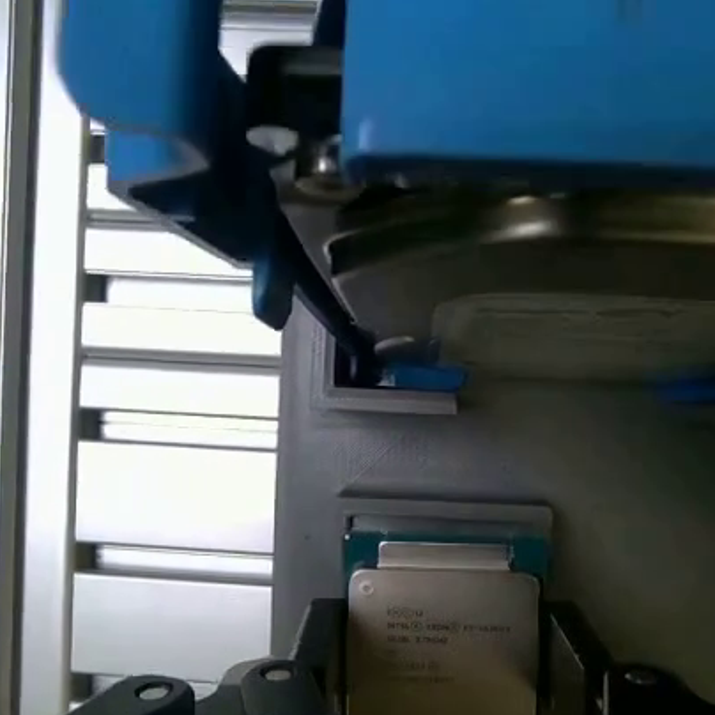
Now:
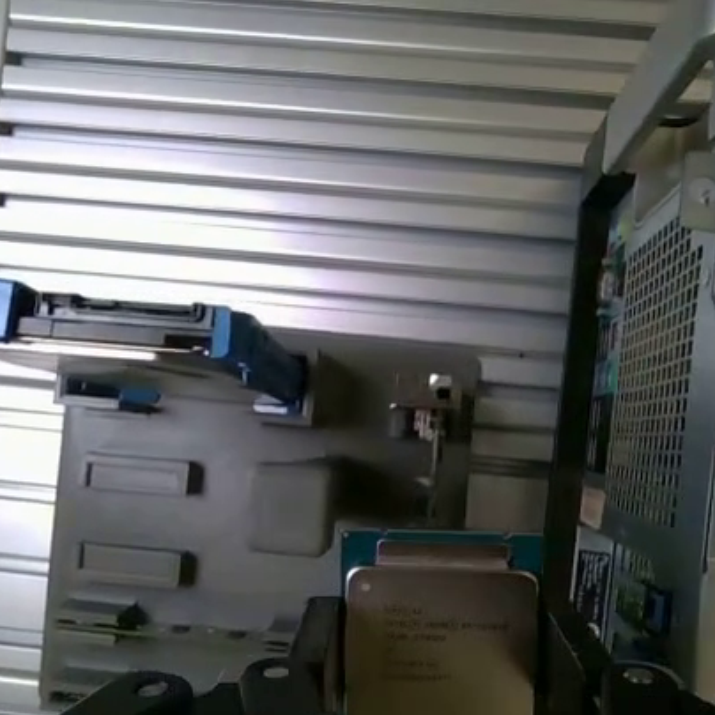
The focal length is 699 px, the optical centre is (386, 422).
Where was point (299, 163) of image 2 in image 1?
out of view
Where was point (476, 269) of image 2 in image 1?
out of view
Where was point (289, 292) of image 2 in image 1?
hidden
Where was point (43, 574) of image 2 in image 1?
hidden
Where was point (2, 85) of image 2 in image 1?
out of view
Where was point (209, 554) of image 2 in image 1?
hidden
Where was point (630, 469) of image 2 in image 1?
out of view
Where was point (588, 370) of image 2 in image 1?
out of view
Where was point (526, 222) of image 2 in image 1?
out of view
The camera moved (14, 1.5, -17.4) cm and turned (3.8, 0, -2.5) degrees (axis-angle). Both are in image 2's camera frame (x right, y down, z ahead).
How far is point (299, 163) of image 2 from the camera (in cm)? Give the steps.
Same point in image 1: out of view, so can't triangulate
Depth by eye: about 37.2 cm
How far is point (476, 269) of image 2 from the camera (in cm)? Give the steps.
Same point in image 1: out of view, so can't triangulate
Depth by eye: about 36.7 cm
